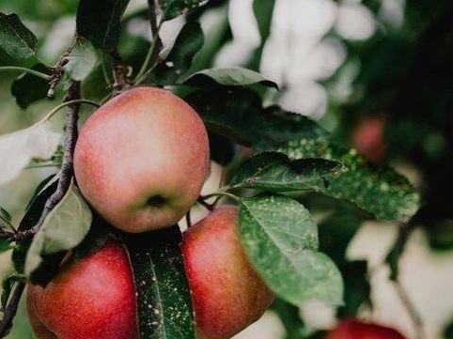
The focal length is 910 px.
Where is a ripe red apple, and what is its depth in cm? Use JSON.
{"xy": [142, 159], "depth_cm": 44.4}
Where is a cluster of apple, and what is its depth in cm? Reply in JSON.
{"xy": [145, 197], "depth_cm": 44.4}
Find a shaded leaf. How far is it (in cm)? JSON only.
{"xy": [164, 313], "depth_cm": 46.2}
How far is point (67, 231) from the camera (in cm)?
42.4
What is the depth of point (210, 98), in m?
0.538
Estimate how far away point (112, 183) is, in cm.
44.4
